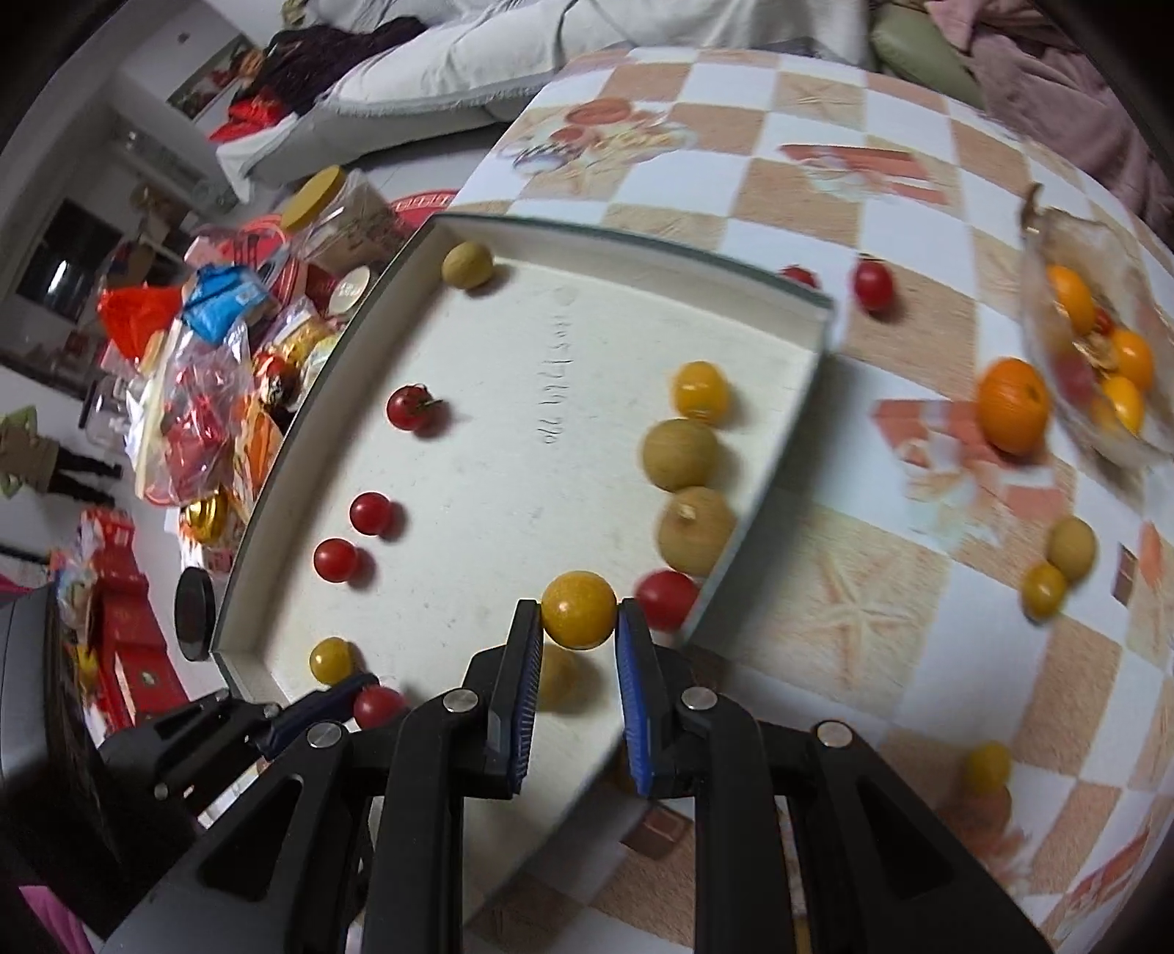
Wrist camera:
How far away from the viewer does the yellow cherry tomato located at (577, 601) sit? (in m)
0.113 meters from the camera.

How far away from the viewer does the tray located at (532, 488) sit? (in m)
0.179 meters from the camera.

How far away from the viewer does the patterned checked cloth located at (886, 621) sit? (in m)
0.128 meters from the camera.

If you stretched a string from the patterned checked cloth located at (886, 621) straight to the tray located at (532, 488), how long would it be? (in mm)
approx 145 millimeters

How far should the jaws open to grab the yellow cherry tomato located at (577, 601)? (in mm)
roughly 20 millimeters

